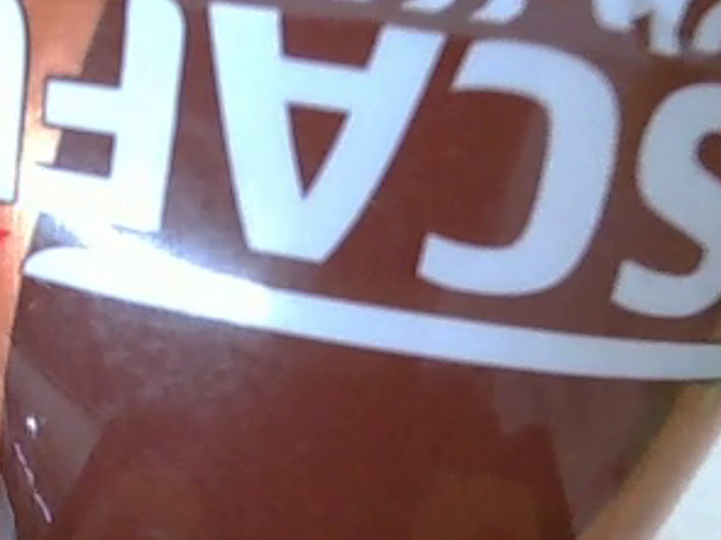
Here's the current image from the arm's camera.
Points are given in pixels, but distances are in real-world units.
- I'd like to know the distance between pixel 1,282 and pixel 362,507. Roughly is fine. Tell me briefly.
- Straight line: 1 inch.
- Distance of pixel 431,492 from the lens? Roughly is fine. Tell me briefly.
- Its depth is about 2 inches.
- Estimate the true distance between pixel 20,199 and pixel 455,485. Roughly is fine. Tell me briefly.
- That's roughly 1 inch.
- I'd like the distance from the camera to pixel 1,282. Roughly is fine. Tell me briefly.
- Roughly 2 inches from the viewpoint.
